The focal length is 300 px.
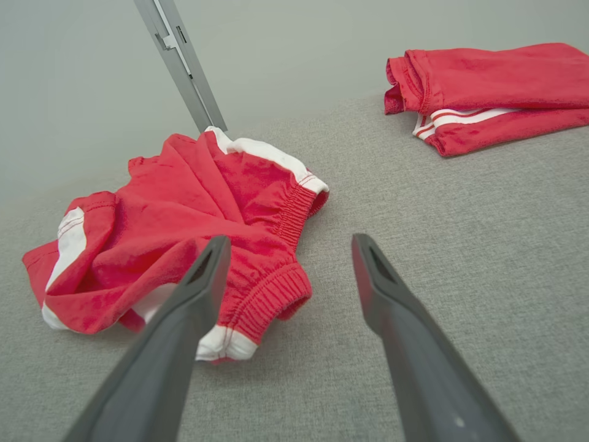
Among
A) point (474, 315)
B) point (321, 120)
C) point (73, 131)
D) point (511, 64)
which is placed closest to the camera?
point (474, 315)

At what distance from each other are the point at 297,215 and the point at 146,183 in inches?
7.15

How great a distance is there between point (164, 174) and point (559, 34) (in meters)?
0.912

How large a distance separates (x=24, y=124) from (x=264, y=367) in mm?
964

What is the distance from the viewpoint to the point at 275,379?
0.171m

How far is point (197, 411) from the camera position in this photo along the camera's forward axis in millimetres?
170

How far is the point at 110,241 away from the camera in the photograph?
259mm

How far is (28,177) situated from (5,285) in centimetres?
75.6

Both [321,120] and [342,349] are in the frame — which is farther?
[321,120]

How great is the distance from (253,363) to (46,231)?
343mm

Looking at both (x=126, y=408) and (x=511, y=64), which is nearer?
(x=126, y=408)

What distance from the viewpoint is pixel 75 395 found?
7.64 inches

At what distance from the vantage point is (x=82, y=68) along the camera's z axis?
67.7cm

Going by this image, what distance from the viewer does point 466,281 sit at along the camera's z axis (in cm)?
18.1

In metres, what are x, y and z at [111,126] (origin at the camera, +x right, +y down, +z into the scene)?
(-0.480, -0.250, 0.769)

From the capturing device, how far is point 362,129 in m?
0.338

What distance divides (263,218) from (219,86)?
0.618 meters

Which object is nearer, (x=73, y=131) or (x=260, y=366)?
(x=260, y=366)

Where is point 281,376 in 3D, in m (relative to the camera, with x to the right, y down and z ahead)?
(-0.007, 0.088, 0.172)

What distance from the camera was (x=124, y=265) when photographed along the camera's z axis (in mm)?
215

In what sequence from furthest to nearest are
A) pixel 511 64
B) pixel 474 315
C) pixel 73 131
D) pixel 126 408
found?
1. pixel 73 131
2. pixel 511 64
3. pixel 474 315
4. pixel 126 408

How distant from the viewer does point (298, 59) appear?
69.4 cm

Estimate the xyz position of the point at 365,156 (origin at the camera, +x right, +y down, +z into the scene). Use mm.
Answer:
(68, -61, 294)
